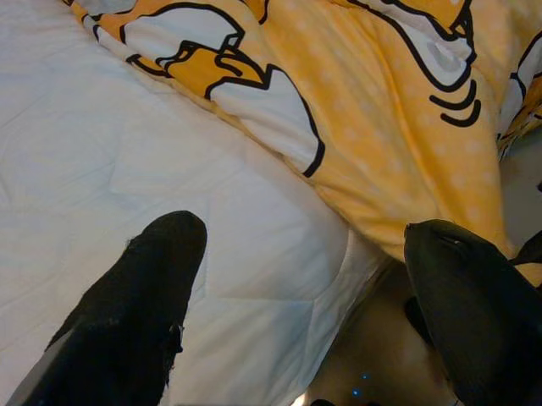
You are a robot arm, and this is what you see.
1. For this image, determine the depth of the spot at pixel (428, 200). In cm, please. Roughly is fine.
roughly 30 cm
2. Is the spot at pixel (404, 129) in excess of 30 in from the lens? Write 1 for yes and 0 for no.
0
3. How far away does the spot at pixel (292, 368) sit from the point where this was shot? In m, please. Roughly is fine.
roughly 0.31 m
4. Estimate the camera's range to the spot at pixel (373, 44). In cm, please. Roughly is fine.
roughly 34 cm
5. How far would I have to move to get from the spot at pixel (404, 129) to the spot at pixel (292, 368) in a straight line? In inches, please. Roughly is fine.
roughly 9 in
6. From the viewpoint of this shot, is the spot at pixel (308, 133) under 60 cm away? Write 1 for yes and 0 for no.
1
